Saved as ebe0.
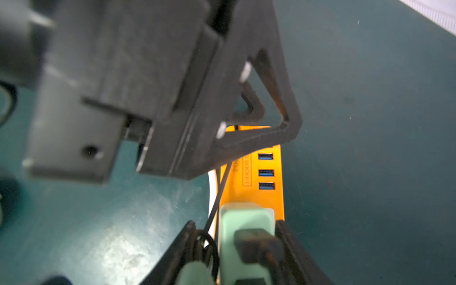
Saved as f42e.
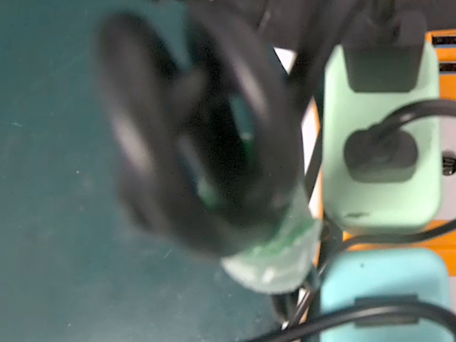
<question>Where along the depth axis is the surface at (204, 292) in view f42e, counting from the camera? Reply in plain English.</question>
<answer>Roughly 18.1 centimetres from the viewpoint.</answer>
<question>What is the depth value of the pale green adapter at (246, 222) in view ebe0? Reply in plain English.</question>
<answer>It's 7.5 centimetres away.</answer>
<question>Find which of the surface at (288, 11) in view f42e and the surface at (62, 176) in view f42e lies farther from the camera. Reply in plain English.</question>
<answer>The surface at (62, 176) in view f42e is further away.</answer>
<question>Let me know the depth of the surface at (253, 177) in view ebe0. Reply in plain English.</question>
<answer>11.8 centimetres, roughly.</answer>
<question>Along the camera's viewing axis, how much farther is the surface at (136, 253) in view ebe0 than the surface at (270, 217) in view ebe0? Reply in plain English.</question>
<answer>By about 6.7 centimetres.</answer>
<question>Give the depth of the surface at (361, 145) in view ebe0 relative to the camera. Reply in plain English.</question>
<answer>It's about 17.4 centimetres away.</answer>
